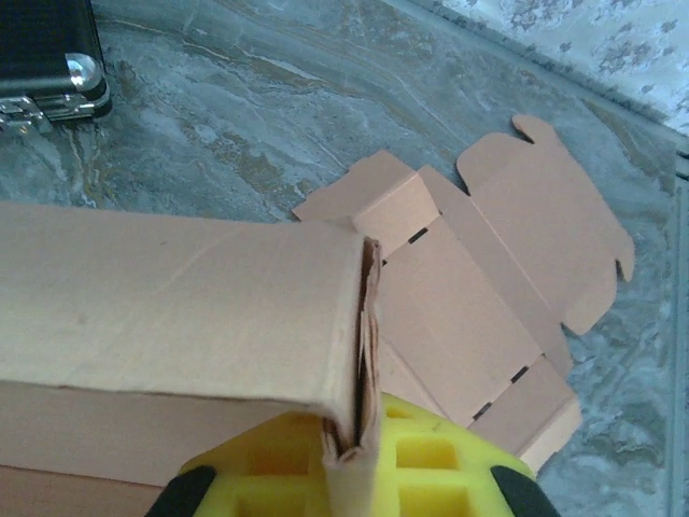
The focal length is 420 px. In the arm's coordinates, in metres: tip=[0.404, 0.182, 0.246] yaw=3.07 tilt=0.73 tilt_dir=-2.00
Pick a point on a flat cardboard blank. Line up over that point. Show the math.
Flat cardboard blank: at (484, 268)
Going straight down, the gripper lands at: (257, 378)
Offset right in the image ≈ 0.187 m
Offset up in the image ≈ 0.086 m
Image right, in the arm's axes = (cos(yaw), sin(yaw)) = (cos(3.07), sin(3.07)) = (-0.997, 0.072)
Image up, in the arm's axes = (-sin(yaw), cos(yaw)) = (-0.072, -0.997)
Move = offset right × image right + offset up × image up = 0.187 × (-0.997, 0.072) + 0.086 × (-0.072, -0.997) = (-0.193, -0.072) m
New position = tip + move = (0.404, 0.182) + (-0.193, -0.072) = (0.211, 0.110) m
Length of the move = √((-0.193)² + (-0.072)²) = 0.206 m
Lined up already (within 0.02 m)? 0.206 ≥ 0.02, so no
